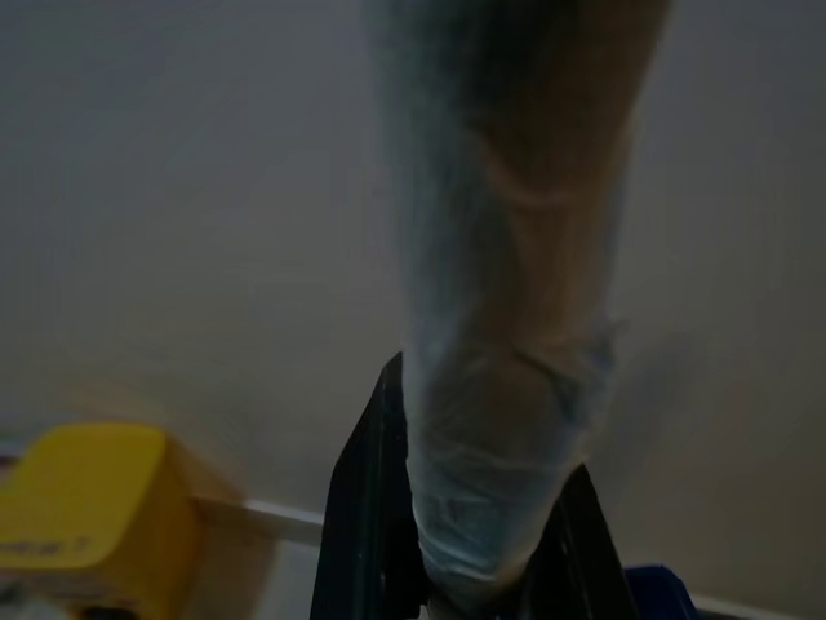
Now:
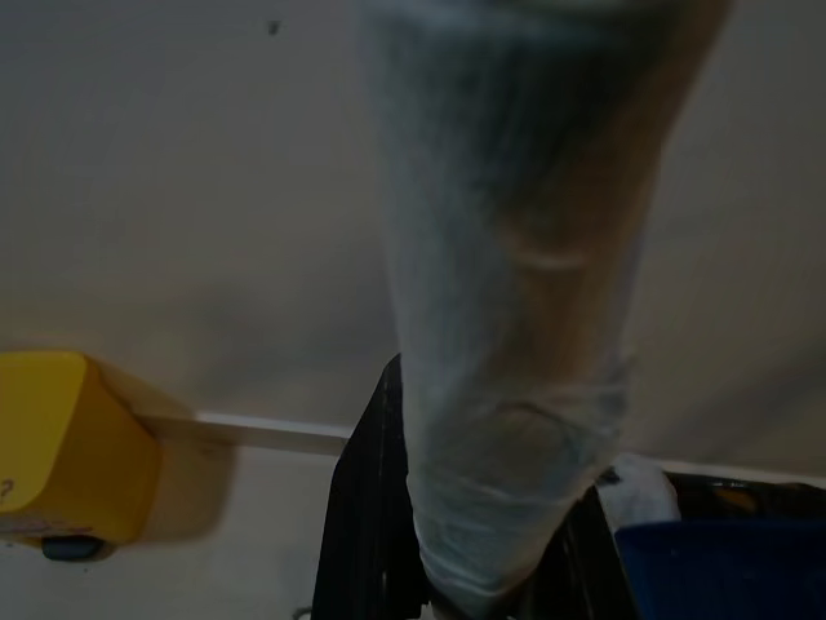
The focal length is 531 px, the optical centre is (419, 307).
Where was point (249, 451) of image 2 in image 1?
[288, 546]
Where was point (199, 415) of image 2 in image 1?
[248, 502]
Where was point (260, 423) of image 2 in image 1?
[303, 518]
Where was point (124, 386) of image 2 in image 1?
[187, 467]
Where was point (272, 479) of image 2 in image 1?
[307, 578]
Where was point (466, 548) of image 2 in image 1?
moved
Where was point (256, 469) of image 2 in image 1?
[292, 565]
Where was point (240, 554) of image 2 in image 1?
out of view
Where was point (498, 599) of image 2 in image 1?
on the gripper
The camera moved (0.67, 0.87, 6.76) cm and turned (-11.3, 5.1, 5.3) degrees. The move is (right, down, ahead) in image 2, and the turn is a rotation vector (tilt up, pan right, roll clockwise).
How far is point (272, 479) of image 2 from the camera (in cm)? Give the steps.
In image 1: (307, 578)
Lens distortion: small
With the camera's turn undone = (307, 578) rotated by (11.3, -5.1, -5.3) degrees = (287, 471)
Parallax in x = 287 - 272 = 15 px
Pixels from centre = 287 - 419 = -132 px
Depth = (focal length * move right - pixels from centre * move ahead) / parallax = (531 * 0.67 - (-132) * 6.76) / 15 = (355.77 - (-892.32)) / 15 = 1248.09 / 15 = 83.2 cm
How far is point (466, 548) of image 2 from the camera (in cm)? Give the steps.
In image 1: it moved, so can't triangulate
Depth by eye ≈ 6.2 cm
